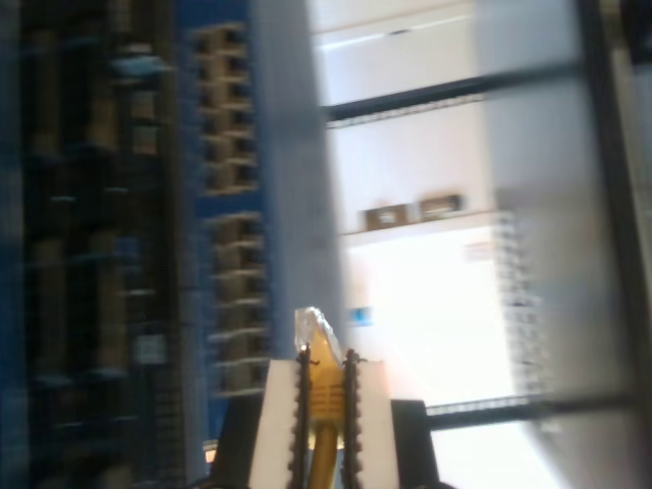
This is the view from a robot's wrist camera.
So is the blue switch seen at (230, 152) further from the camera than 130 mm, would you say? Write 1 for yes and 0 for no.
1
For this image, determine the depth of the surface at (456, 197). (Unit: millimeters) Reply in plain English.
From the lens, the surface at (456, 197) is about 1925 mm away.
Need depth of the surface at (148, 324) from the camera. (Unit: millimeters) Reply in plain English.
The distance from the camera to the surface at (148, 324) is 292 mm.
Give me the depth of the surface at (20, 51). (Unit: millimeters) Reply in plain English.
The surface at (20, 51) has a depth from the camera of 298 mm.
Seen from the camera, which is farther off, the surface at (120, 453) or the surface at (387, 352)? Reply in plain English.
Depth comparison of the surface at (120, 453) and the surface at (387, 352): the farther is the surface at (387, 352).
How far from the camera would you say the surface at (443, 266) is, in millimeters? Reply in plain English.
From where the picture was taken, the surface at (443, 266) is about 1899 mm away.
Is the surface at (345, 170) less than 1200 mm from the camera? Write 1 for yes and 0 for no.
0
